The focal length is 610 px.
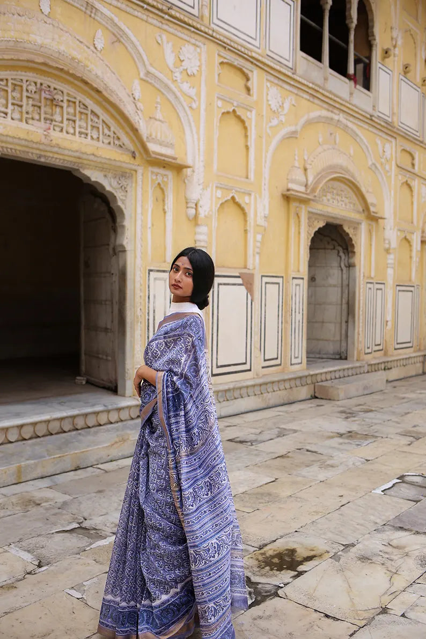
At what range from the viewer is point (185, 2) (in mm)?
5195

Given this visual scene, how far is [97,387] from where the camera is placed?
5.30m

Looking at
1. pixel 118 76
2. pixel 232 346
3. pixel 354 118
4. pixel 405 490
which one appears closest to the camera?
pixel 405 490

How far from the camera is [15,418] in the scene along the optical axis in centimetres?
398

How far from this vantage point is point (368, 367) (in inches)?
322

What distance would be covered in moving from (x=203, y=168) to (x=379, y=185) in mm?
3937

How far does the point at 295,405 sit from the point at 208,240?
2.20m

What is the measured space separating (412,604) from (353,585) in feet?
0.81

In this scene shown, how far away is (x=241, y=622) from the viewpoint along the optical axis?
2197 millimetres

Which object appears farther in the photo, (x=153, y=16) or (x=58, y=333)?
(x=58, y=333)

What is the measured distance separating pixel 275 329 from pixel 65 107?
3.24m

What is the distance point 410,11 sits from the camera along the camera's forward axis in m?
9.23

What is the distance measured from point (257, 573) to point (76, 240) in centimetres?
666

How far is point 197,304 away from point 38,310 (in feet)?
21.1

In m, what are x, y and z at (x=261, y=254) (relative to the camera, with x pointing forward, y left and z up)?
(6.26, -0.50, 0.67)

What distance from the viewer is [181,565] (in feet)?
6.52

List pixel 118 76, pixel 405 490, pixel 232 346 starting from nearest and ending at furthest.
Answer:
pixel 405 490
pixel 118 76
pixel 232 346

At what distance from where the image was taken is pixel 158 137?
192 inches

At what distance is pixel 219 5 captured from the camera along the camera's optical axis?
5.59 meters

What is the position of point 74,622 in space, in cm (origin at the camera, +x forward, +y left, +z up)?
(217, 50, -109)

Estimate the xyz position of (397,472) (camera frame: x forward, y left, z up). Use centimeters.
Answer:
(415, -126, -105)

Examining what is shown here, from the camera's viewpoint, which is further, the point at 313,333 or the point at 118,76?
the point at 313,333
